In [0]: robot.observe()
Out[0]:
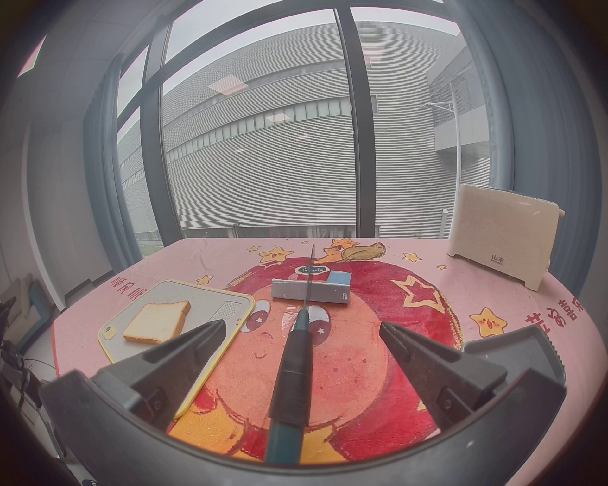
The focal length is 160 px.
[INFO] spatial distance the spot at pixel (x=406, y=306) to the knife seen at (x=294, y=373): 0.190 m.
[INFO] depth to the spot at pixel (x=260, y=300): 0.250 m.
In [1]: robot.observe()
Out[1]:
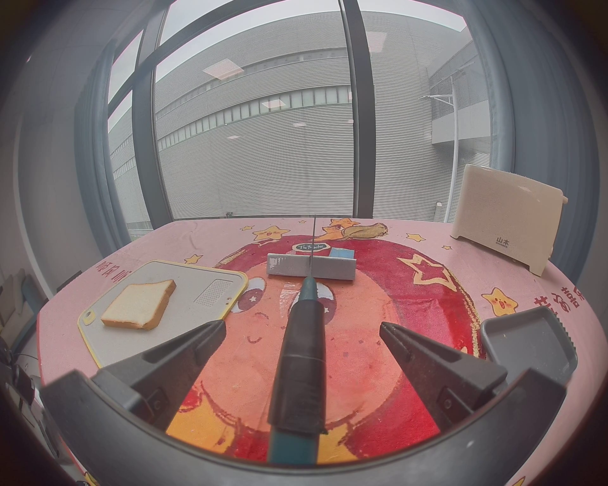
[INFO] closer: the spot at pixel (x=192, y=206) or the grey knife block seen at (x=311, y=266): The grey knife block seen at (x=311, y=266).
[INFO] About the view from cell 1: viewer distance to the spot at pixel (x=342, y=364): 0.112 m.
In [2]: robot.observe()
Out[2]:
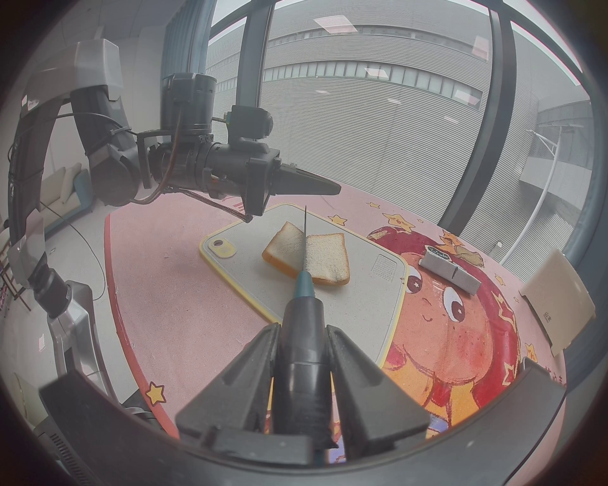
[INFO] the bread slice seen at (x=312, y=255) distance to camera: 0.207 m.
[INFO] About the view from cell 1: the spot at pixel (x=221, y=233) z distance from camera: 0.404 m.
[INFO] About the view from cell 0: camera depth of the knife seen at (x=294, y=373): 0.088 m.
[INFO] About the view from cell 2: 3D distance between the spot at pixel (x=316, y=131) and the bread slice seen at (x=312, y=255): 0.998 m.
